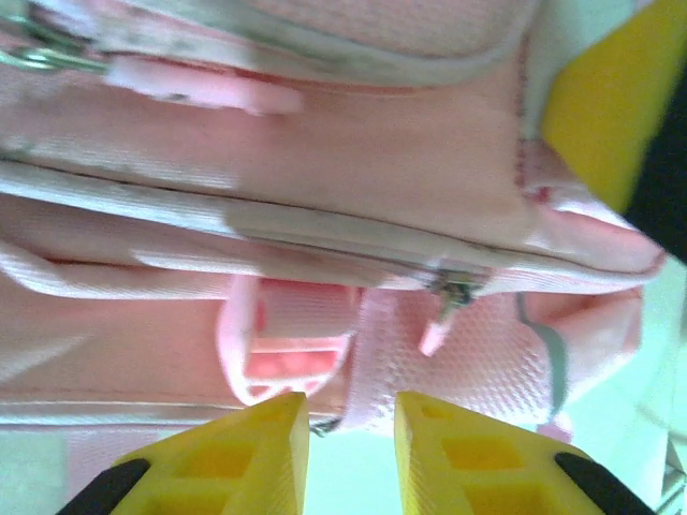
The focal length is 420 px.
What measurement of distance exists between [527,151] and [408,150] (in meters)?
0.03

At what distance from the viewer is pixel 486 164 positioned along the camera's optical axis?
0.10 m

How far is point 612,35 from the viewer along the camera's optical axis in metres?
0.08

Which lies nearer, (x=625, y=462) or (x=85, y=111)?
(x=85, y=111)

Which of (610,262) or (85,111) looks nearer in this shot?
(85,111)

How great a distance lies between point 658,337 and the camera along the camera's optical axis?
369 mm

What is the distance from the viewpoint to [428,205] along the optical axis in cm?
9.5

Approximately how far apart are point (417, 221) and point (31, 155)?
0.07 meters

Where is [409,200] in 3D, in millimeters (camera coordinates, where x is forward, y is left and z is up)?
(93, -14, 12)

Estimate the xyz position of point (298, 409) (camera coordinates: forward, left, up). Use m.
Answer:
(0.082, 0.009, -0.030)

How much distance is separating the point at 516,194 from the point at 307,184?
5.3 cm

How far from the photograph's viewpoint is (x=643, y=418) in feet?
1.24

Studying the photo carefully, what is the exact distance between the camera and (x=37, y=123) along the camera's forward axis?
71mm

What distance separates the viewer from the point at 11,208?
0.251 ft

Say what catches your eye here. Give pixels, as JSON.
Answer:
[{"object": "pink strap buckle", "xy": [290, 355]}]

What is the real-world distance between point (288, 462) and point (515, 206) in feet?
0.26

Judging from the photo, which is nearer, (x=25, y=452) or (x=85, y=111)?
(x=85, y=111)

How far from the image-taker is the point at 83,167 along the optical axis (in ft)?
0.24
